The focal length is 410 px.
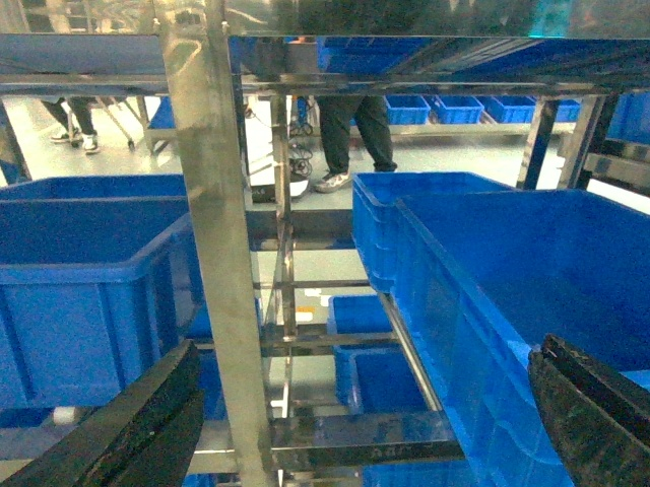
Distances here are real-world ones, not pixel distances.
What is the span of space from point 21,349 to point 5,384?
1.79 inches

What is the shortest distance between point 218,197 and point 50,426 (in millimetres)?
372

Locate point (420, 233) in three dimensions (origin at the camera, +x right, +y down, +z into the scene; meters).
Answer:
(0.107, -0.026, 0.514)

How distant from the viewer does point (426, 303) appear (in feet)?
1.679

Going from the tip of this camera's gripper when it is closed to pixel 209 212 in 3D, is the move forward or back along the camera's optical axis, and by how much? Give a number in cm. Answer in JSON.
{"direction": "forward", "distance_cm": 18.1}

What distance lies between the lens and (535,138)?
101.1 centimetres

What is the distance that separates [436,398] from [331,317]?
696 mm

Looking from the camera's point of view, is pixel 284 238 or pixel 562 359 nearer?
pixel 562 359

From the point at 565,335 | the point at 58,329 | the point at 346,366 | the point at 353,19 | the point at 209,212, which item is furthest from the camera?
the point at 346,366

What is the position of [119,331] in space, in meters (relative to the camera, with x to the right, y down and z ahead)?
(-0.221, 0.079, 0.419)

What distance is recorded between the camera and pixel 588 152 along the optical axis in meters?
0.990

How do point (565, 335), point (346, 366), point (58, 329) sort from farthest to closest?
point (346, 366) > point (565, 335) > point (58, 329)

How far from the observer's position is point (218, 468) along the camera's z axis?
417 mm

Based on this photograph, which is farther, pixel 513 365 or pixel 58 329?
pixel 58 329

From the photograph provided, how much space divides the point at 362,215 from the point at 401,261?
0.240 metres

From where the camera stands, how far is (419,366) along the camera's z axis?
0.537m

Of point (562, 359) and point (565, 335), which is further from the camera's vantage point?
point (565, 335)

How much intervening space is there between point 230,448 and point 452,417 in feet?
0.738

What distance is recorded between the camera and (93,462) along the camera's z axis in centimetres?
6.2

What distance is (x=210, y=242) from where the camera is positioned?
293mm

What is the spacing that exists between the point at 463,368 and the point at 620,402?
0.328m

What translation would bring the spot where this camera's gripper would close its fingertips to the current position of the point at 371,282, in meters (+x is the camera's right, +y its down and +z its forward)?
(0.057, 0.029, 0.651)

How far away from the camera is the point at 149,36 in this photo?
8.92 inches

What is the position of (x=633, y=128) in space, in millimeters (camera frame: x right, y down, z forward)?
(714, -303, 978)

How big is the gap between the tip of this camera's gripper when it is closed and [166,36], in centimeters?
21.4

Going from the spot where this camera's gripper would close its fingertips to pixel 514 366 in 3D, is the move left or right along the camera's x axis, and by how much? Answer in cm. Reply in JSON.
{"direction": "right", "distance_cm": 11.8}

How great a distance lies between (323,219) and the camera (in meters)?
1.084
